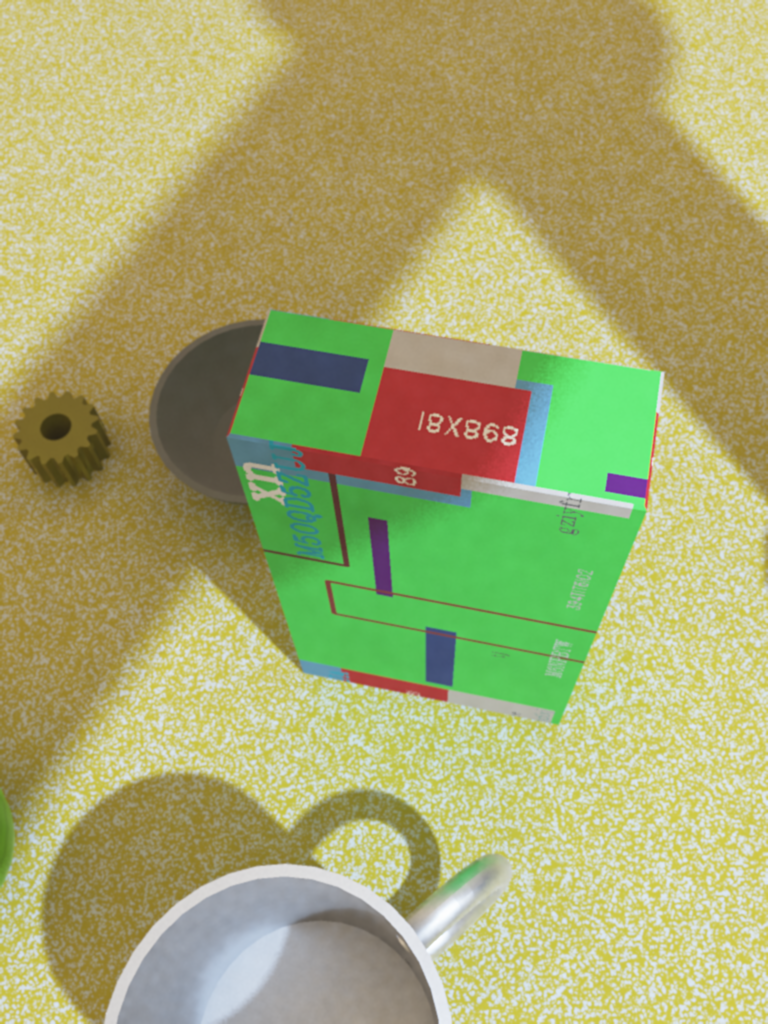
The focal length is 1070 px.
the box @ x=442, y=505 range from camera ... 260 millimetres
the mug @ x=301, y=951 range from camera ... 365 millimetres
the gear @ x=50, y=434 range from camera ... 455 millimetres
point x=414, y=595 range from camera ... 316 millimetres
